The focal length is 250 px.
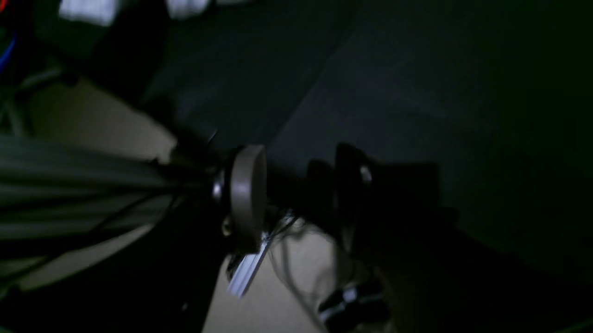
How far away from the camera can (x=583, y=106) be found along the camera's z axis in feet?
0.528

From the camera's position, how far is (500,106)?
172 millimetres

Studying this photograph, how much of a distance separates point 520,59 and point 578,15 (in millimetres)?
44

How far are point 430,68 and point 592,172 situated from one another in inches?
4.78

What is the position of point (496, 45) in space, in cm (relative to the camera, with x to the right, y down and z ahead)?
(13.8, -8.4, 17.4)

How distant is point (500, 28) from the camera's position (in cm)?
17.3

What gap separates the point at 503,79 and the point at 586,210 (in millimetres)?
99

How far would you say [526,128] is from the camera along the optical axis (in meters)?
0.168

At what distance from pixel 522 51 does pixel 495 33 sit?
0.85 inches

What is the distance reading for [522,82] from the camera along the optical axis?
0.555 ft

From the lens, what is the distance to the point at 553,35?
16.6cm

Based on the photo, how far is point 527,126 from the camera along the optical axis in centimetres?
16.8

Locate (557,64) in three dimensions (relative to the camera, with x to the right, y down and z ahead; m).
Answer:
(0.172, -0.068, 0.165)

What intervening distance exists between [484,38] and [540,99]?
56mm

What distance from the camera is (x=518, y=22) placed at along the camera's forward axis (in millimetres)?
171

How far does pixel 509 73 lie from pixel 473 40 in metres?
0.033

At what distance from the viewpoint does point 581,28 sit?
0.531 feet

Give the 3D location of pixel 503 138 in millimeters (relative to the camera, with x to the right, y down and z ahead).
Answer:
(140, -20, 170)
